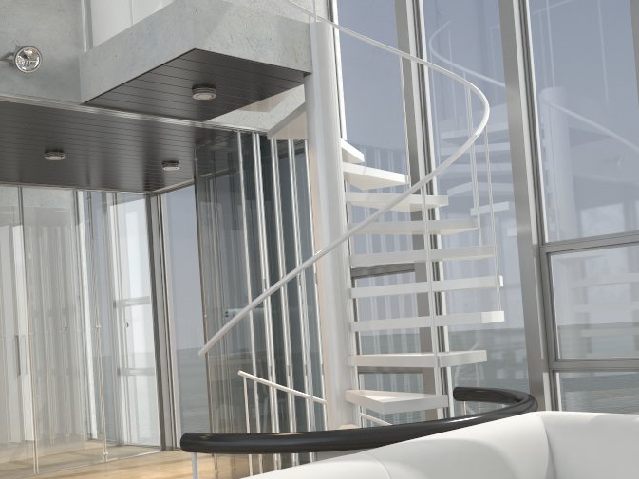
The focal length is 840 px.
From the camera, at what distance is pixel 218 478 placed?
6545mm

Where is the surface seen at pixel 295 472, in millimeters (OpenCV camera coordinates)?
(-80, 785, 2795)

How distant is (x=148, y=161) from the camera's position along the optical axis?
7.35m

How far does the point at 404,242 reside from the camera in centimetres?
644

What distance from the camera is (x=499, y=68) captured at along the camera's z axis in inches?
230

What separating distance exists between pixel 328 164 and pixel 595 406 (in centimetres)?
227

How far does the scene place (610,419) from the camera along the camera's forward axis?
3550 millimetres

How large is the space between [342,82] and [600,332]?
3009 millimetres

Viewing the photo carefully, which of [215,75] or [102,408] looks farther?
[102,408]

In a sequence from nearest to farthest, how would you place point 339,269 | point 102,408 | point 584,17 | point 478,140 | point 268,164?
1. point 339,269
2. point 584,17
3. point 478,140
4. point 268,164
5. point 102,408

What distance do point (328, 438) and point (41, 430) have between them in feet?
15.8

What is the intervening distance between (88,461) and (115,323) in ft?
4.45

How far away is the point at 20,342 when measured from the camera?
7804 millimetres

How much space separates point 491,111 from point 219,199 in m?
2.15

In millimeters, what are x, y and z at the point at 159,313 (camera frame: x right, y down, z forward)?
(-1657, 773, 8796)

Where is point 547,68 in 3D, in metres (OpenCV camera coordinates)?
(1.50, -1.12, 5.56)

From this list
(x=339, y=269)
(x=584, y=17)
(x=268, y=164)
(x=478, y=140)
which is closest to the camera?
(x=339, y=269)

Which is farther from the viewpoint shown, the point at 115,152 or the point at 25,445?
the point at 25,445

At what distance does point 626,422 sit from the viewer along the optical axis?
11.4ft

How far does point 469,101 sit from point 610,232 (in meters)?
1.22

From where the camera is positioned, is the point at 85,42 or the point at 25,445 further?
the point at 25,445

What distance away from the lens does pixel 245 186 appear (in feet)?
21.2

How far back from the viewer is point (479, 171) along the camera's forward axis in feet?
19.5
